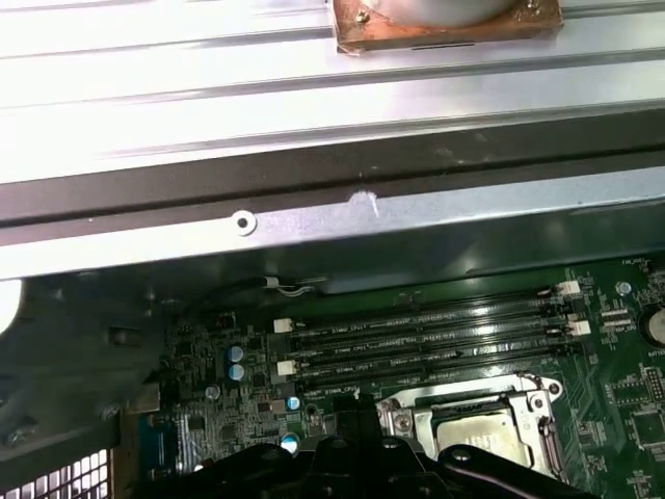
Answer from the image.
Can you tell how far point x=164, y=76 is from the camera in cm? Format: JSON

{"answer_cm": 27.6}

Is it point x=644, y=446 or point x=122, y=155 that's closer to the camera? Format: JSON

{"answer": "point x=644, y=446"}

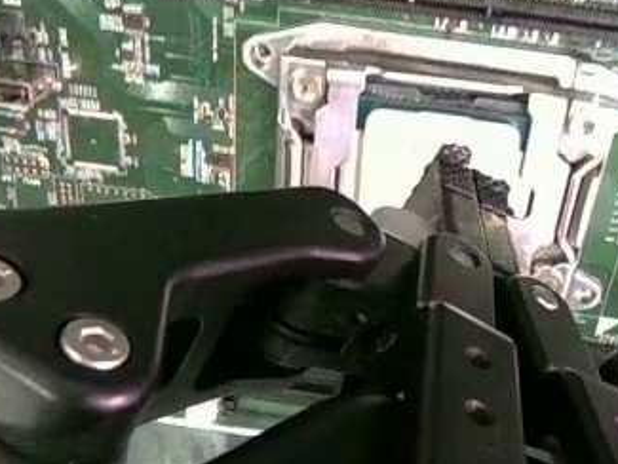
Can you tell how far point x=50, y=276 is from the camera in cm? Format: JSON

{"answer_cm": 8.0}

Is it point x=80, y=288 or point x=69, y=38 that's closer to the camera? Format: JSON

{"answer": "point x=80, y=288"}

